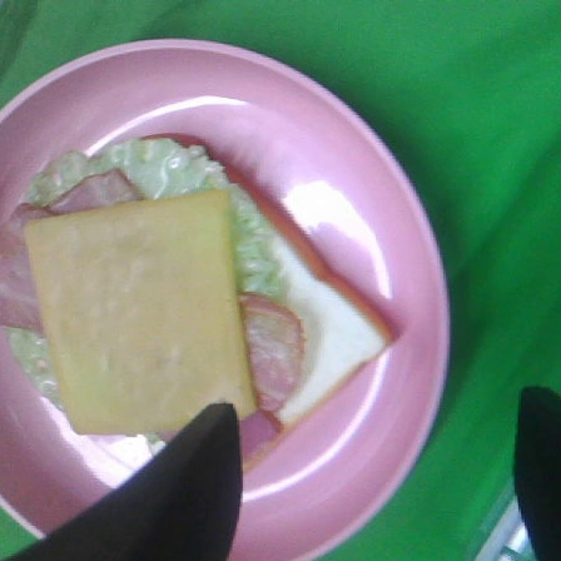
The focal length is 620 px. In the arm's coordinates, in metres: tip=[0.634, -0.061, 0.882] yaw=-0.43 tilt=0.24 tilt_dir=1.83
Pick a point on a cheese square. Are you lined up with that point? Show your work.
Cheese square: pixel (135, 276)
Where the gripper would land: (407, 299)
Error right in the picture ~ -0.105 m
Error up in the picture ~ 0.008 m
Picture right, in the arm's axes = (cos(yaw), sin(yaw)) = (cos(-0.43), sin(-0.43)) = (0.909, -0.417)
Picture up, in the arm's axes = (-sin(yaw), cos(yaw)) = (0.417, 0.909)
Move = error right * picture right + error up * picture up = -0.105 * (0.909, -0.417) + 0.008 * (0.417, 0.909) = (-0.092, 0.051) m
Goal = tip + move = (0.634, -0.061) + (-0.092, 0.051) = (0.542, -0.010) m
Length of the move = sqrt((-0.092)**2 + 0.051**2) = 0.105 m
Lined up (within 0.02 m)? 0.105 >= 0.02, so no
